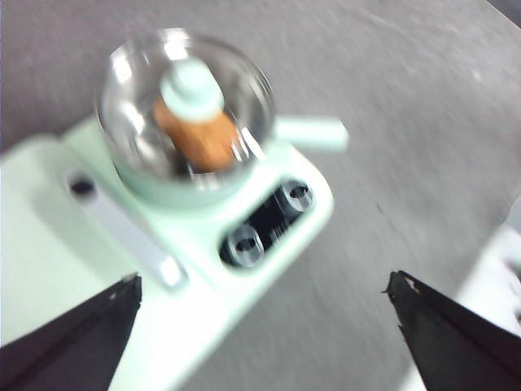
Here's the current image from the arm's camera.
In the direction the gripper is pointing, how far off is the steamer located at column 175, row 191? About 7.6 inches, forward only.
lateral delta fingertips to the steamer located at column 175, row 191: About 3.1 inches left.
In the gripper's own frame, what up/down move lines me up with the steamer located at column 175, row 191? Move the gripper 1.4 inches down.
